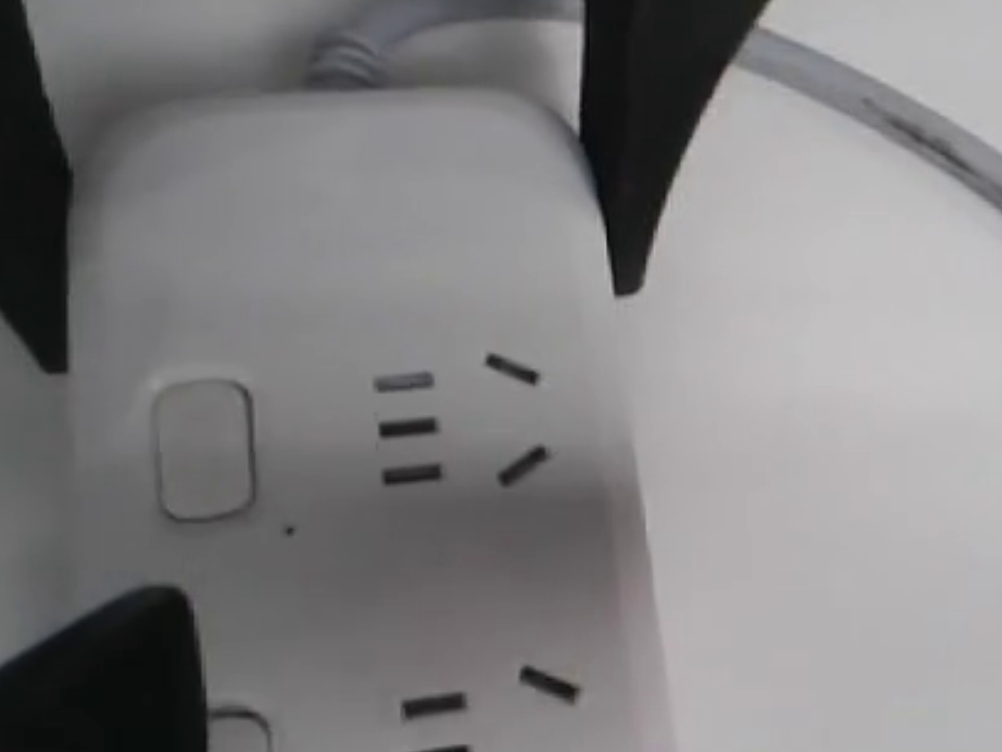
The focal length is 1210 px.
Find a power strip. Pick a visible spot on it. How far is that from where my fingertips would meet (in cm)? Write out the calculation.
Where the fingertips would meet: at (624, 740), depth ~ 12.0 cm
Power strip: at (349, 416), depth ~ 15.1 cm
Forward = object depth - fingertip depth = 15.1 - 12.0 = 3.1 cm
Right of the fingertips ~ -3.4 cm
Down from the fingertips ~ -3.2 cm
Straight-line distance = sqrt(forward**2 + right**2 + down**2) = sqrt(3.1**2 + (-3.4)**2 + (-3.2)**2) = 5.6 cm
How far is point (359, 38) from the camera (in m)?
0.184
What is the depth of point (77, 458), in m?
0.145
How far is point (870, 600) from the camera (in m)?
0.191
